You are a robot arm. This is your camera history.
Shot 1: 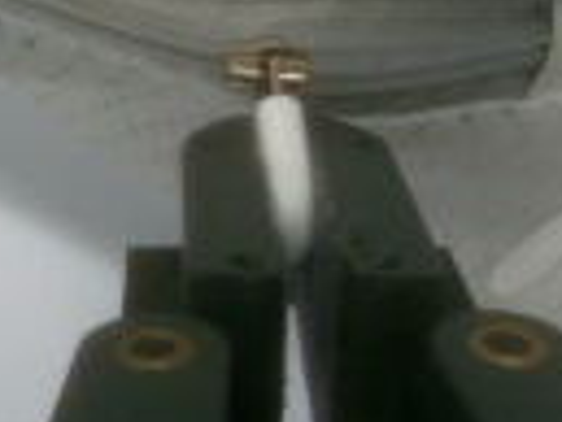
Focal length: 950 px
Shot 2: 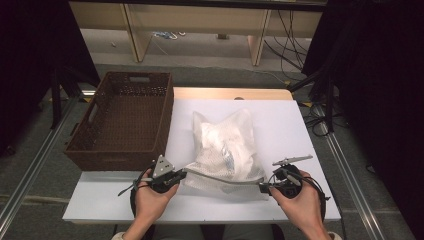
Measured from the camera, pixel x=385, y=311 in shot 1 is 0.079 metres away.
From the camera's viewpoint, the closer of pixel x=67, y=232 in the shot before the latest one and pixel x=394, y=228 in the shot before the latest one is pixel x=394, y=228 in the shot before the latest one.
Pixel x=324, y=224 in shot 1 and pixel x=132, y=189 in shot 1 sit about 0.114 metres from each other.
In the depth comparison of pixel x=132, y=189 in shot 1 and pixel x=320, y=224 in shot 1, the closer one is pixel x=320, y=224 in shot 1.
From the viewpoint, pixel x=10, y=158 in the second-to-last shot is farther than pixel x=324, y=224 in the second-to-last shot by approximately 0.114 metres.
